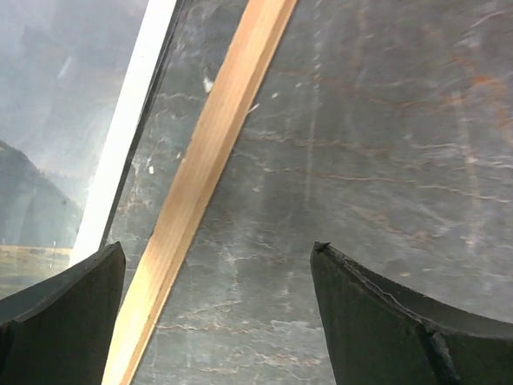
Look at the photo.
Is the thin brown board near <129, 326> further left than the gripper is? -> Yes.
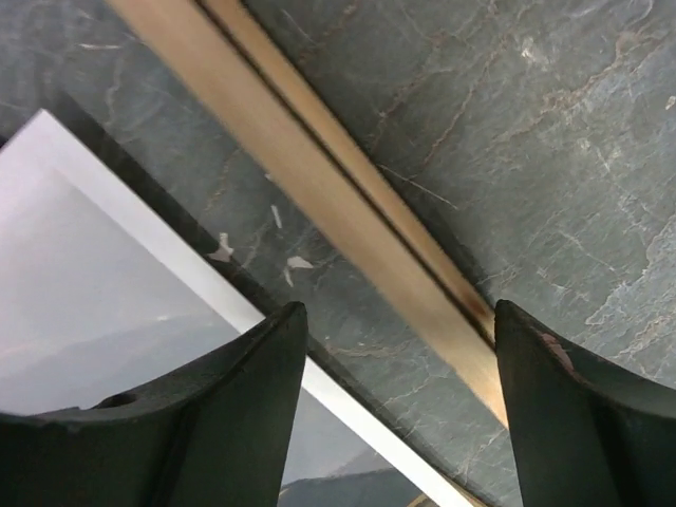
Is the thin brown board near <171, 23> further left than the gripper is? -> Yes.
